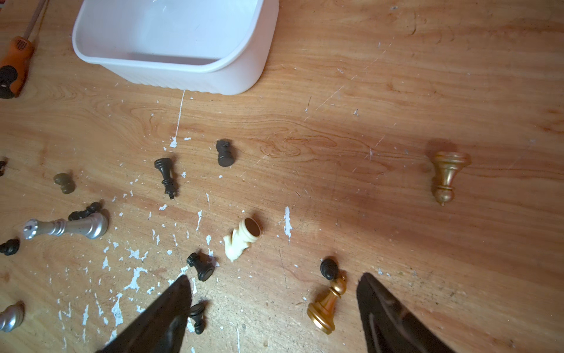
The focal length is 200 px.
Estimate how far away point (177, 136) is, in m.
0.26
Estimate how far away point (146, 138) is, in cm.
27.2
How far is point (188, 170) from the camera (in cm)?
24.5
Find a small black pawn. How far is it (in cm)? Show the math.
Position in the image: (204, 267)
Endpoints: (189, 255), (210, 276)
Size in the image = √((210 − 189)² + (276 − 255)²) = 30 px
Physical size ≈ 3.0 cm
Depth = focal length × physical size / size in the image = 200 × 3.0 / 30 = 20.0 cm
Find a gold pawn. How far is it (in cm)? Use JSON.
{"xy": [449, 162], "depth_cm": 16.1}
